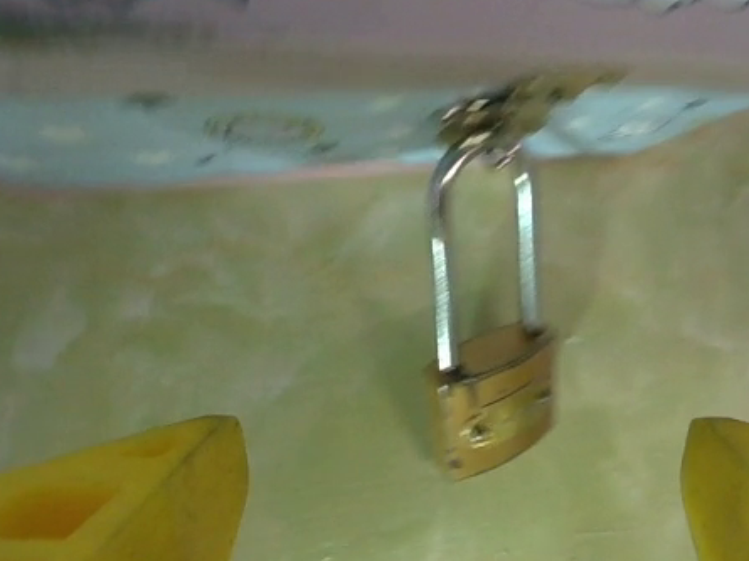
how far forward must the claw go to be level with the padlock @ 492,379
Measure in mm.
31 millimeters
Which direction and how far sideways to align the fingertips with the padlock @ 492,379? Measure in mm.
6 millimeters to the right
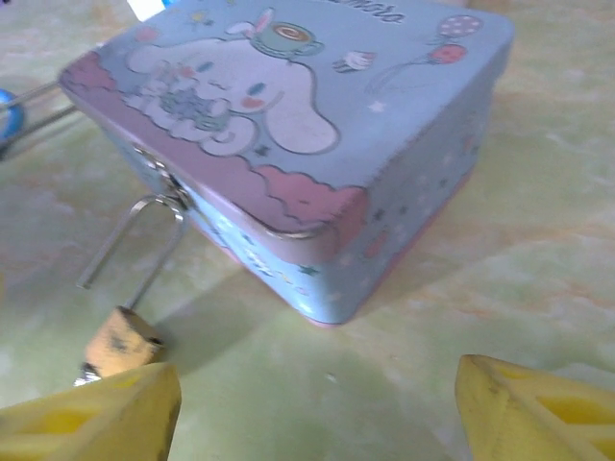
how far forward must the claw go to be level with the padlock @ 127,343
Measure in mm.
52 millimeters
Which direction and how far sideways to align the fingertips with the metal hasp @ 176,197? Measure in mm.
62 millimeters to the left
